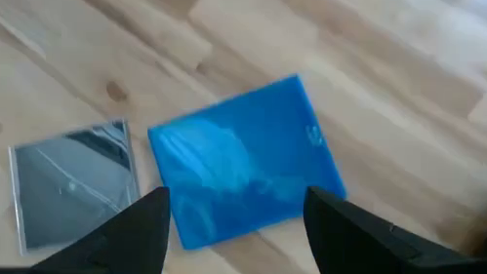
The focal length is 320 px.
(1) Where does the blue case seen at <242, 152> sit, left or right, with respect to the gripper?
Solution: right
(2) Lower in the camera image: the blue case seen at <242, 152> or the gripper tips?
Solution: the gripper tips
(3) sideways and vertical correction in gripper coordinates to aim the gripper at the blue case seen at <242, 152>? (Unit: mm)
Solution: right by 26 and down by 67
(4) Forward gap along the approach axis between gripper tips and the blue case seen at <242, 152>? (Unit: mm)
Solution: 210
